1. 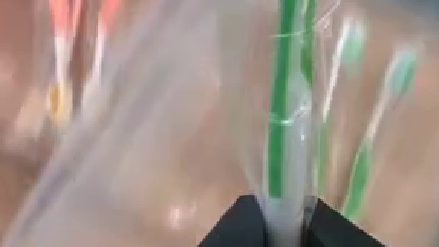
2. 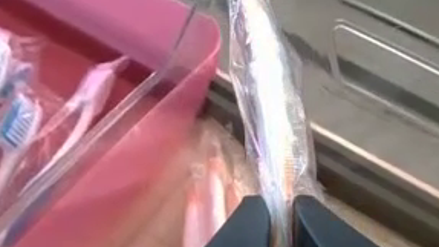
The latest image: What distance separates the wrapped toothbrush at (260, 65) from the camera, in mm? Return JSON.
{"value_mm": 125}
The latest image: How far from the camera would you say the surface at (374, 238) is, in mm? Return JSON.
{"value_mm": 246}
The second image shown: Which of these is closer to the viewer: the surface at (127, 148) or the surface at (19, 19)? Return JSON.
{"value": "surface at (127, 148)"}
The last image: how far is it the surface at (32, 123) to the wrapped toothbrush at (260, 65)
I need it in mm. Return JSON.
{"value_mm": 162}
